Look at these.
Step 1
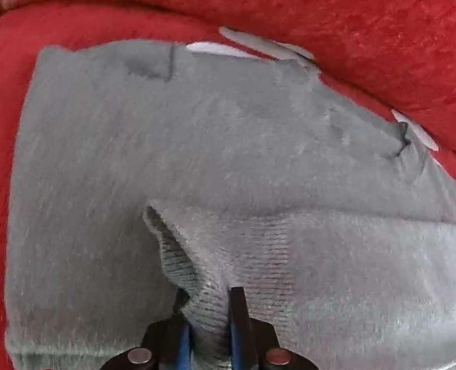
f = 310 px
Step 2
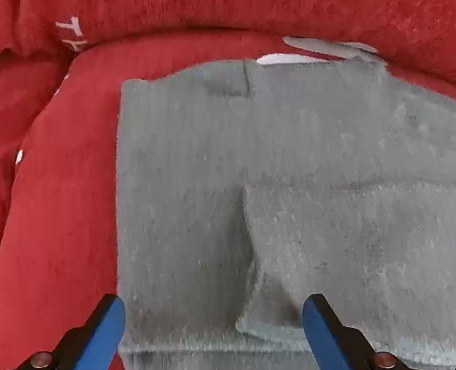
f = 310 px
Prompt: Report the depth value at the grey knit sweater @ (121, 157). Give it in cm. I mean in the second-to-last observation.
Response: 15.0 cm

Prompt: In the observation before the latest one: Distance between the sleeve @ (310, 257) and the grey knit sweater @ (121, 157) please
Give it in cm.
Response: 11.2 cm

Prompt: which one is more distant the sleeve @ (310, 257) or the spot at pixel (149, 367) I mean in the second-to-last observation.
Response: the sleeve @ (310, 257)

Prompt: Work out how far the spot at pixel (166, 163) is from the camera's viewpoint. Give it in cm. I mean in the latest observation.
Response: 16.5 cm

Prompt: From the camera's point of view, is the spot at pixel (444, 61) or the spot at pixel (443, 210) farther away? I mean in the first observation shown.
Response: the spot at pixel (443, 210)

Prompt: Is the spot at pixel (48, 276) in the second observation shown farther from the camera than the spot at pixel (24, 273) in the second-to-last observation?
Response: yes

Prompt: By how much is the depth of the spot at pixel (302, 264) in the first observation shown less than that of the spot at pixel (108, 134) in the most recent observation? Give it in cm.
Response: 4.4 cm

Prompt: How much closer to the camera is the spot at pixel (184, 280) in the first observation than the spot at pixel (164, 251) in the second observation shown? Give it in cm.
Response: 2.3 cm

